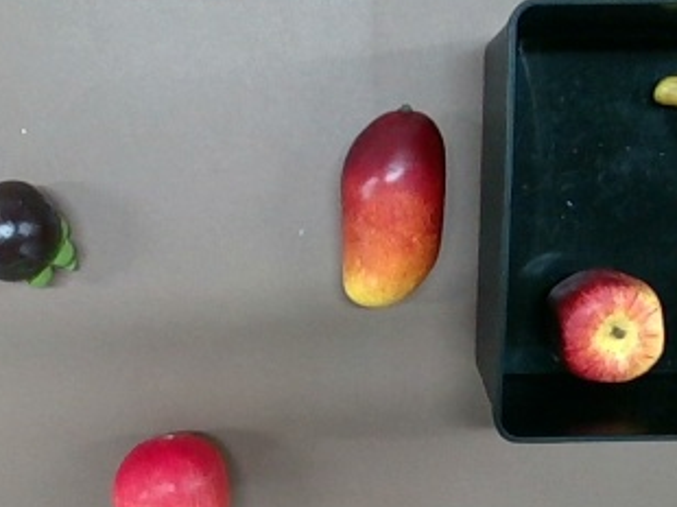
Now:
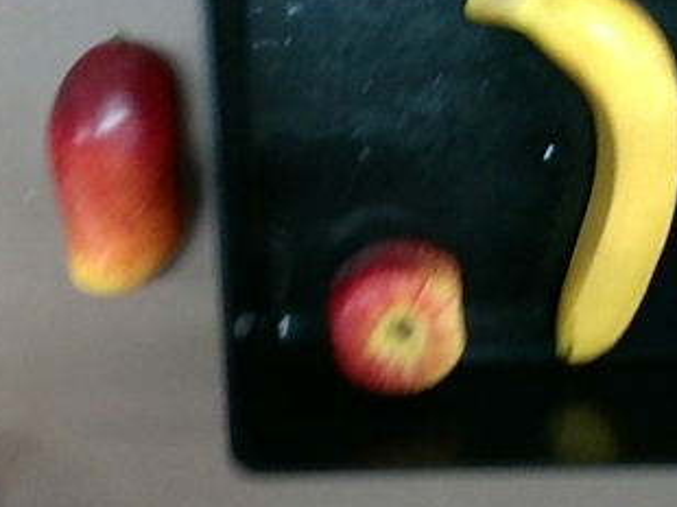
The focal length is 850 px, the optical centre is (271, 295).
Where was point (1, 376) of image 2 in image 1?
[259, 383]
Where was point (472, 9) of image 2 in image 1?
[660, 95]
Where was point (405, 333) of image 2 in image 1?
[620, 334]
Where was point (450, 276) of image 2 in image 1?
[651, 293]
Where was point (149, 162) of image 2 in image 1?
[429, 200]
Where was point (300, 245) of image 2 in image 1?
[513, 276]
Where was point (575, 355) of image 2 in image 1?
out of view
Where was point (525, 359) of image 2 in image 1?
out of view
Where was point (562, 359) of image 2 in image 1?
out of view
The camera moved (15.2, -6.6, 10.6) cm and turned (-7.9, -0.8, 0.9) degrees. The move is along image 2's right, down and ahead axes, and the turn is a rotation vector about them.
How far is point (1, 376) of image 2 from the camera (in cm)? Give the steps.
Match in image 1: (259, 383)
Lens distortion: small
Corrected for the turn = (259, 383) rotated by (7.9, 0.8, -0.9) degrees = (271, 266)
Parallax in x = 271 - 1 = 270 px
Pixels from centre = 271 - 271 = 0 px
Depth = (focal length * move right - pixels from centre * move ahead) / parallax = (850 * 15.2 - 0 * 10.6) / 270 = (12920 - 0) / 270 = 12920 / 270 = 47.9 cm
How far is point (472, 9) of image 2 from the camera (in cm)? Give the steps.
Match in image 1: (660, 95)
Lens distortion: small
Corrected for the turn = (660, 95) rotated by (7.9, 0.8, -0.9) degrees = (688, -42)
Parallax in x = 688 - 472 = 216 px
Pixels from centre = 688 - 271 = 417 px
Depth = (focal length * move right - pixels from centre * move ahead) / parallax = (850 * 15.2 - 417 * 10.6) / 216 = (12920 - 4420.2) / 216 = 8499.8 / 216 = 39.4 cm
